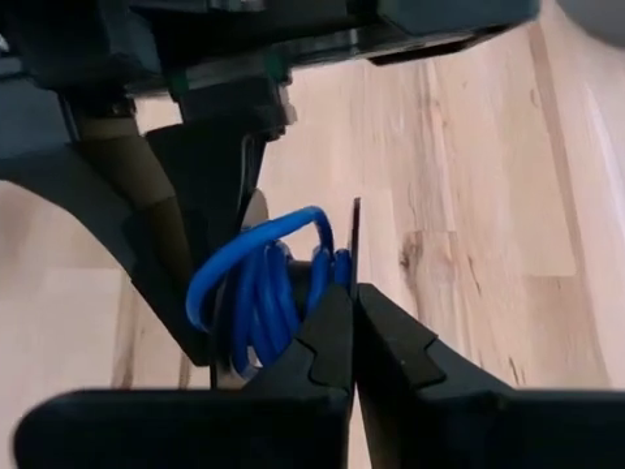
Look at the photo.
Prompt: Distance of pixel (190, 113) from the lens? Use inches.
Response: 3.9 in

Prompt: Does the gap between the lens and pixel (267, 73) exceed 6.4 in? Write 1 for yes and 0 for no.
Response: 0

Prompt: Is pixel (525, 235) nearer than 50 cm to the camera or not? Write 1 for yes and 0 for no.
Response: 1

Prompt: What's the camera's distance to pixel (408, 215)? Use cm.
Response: 29.5 cm

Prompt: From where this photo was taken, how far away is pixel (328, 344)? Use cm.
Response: 7.1 cm

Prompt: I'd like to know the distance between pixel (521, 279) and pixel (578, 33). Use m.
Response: 0.229 m

